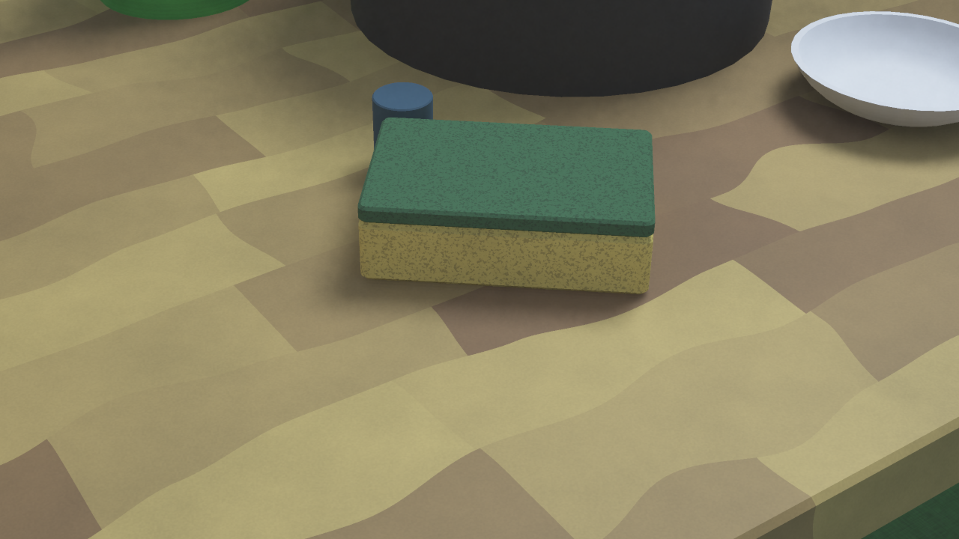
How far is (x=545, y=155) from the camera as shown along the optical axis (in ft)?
1.56

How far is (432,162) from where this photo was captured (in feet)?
1.54

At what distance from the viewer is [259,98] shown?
569 millimetres

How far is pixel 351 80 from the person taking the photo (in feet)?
1.91

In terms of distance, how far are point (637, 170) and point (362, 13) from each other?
196 millimetres

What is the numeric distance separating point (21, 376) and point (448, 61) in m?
0.23

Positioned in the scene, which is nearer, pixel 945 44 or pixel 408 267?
pixel 408 267

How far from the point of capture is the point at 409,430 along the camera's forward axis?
1.318 ft

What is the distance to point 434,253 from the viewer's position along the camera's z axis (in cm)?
45.3

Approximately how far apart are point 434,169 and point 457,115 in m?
0.10

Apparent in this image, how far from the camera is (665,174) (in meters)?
0.52

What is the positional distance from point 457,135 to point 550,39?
3.63 inches

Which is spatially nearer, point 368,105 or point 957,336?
point 957,336

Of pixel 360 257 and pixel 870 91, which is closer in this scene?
pixel 360 257

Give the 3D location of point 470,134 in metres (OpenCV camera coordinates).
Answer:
(-0.003, -0.047, 0.486)

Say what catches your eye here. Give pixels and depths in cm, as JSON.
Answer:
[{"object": "sponge", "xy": [509, 206], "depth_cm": 44.7}]

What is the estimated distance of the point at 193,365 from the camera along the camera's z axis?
0.42 metres

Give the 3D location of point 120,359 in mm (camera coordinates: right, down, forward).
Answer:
(-110, 28, 427)
